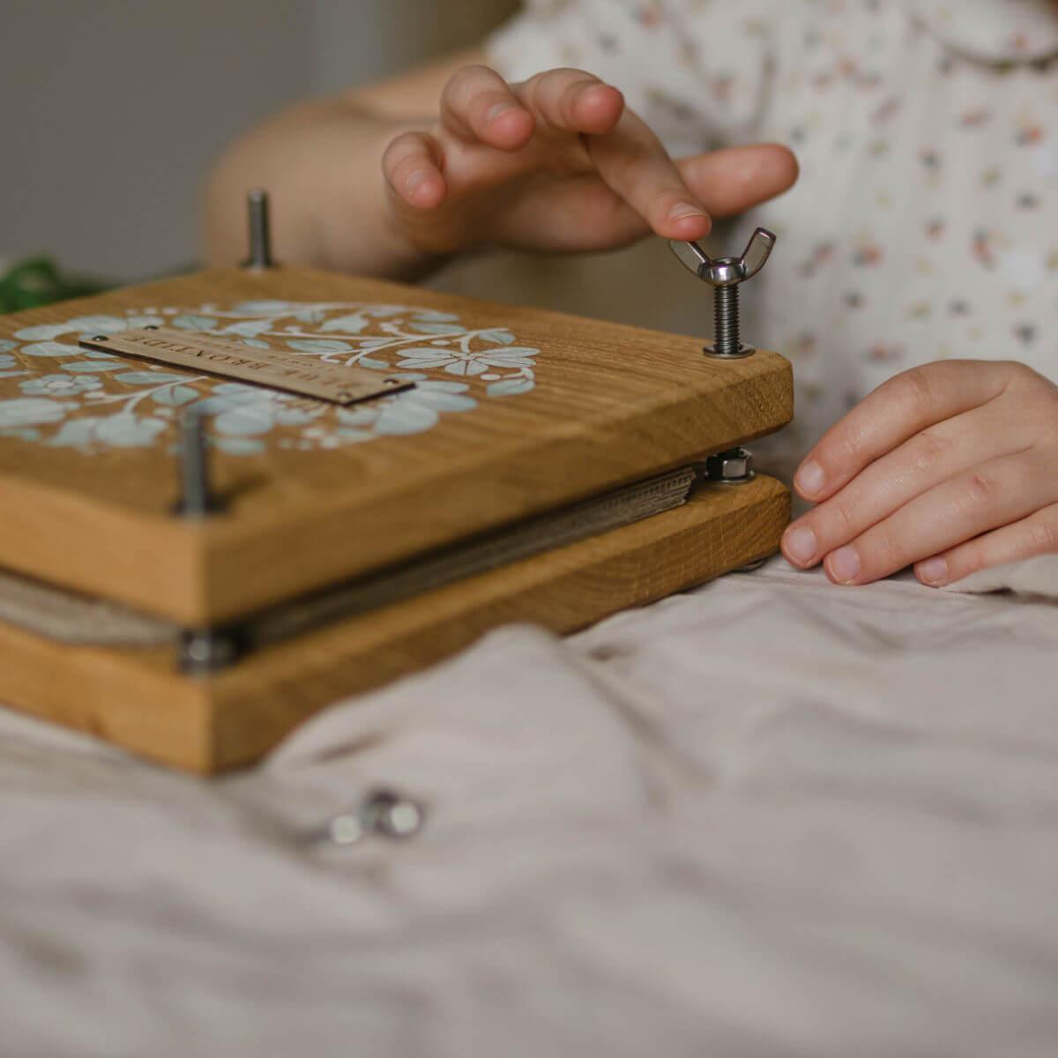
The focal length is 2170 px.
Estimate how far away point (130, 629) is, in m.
0.375
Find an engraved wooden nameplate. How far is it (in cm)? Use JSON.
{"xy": [250, 365], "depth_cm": 43.6}
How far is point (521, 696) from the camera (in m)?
0.377
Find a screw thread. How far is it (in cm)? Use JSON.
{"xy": [259, 231], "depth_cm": 54.2}
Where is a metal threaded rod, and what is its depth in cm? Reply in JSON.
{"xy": [194, 469], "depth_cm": 36.1}
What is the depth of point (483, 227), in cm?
59.4
